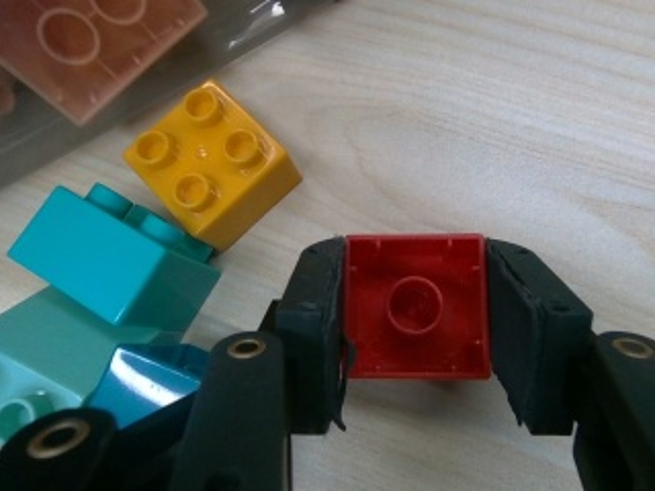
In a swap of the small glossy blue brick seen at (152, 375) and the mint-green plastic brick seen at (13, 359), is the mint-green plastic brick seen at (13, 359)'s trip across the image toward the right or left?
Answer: right
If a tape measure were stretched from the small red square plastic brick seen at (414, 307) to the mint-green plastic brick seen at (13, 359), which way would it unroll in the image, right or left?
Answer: left
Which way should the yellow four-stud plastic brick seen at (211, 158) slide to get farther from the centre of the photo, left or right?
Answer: left
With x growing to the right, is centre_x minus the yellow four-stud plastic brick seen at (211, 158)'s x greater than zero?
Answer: yes
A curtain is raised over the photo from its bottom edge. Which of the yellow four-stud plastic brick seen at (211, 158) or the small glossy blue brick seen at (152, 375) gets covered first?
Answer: the small glossy blue brick
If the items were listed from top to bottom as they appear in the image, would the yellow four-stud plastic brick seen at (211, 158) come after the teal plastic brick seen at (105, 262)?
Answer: no
